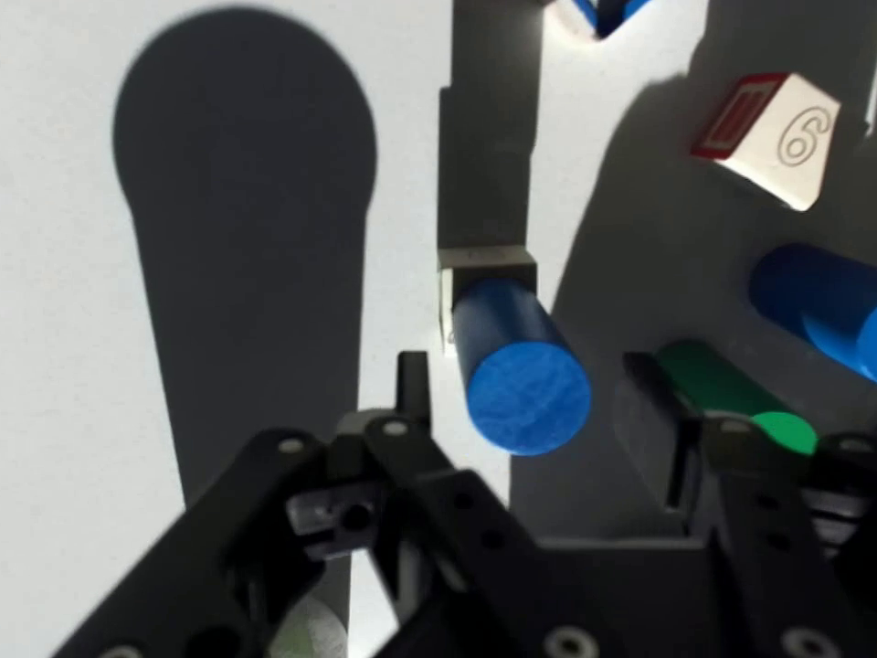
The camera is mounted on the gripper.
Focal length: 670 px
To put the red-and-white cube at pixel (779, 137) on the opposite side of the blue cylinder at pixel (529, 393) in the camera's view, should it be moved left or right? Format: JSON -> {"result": "left"}
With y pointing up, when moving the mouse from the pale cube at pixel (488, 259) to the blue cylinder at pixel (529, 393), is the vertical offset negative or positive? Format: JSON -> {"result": "negative"}
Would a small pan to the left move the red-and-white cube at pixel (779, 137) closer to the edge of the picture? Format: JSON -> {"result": "yes"}
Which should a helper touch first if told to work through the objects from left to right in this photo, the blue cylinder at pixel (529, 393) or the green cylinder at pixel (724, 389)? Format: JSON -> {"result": "the blue cylinder"}
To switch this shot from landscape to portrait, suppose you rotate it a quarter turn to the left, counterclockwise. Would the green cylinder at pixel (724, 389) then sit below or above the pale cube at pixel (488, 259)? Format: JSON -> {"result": "above"}
